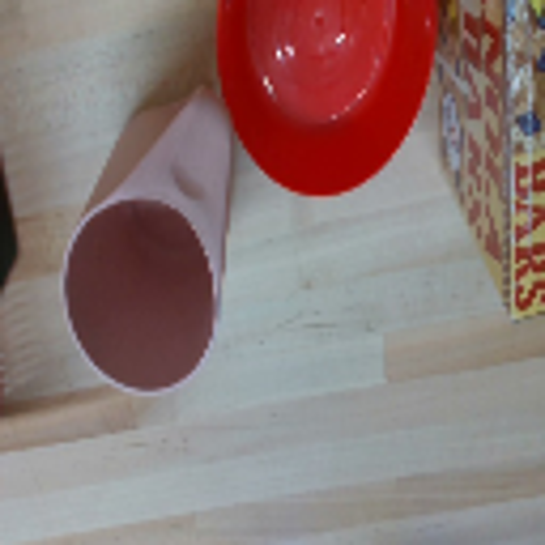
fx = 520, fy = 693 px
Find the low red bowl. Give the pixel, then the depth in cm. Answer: (325, 87), 32 cm
